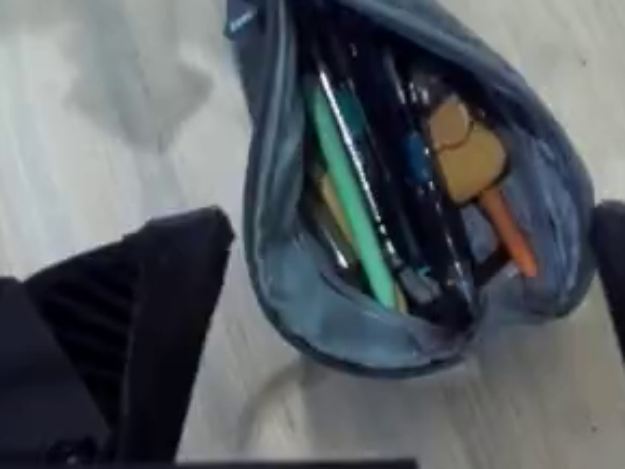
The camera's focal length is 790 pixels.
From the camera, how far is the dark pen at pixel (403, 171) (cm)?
About 35.6 centimeters from the camera.
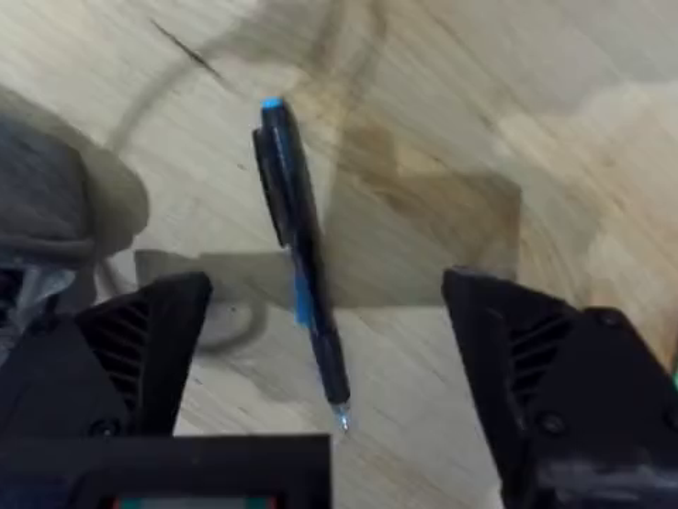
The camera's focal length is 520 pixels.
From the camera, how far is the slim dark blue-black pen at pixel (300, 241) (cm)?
About 20.1 centimeters from the camera.
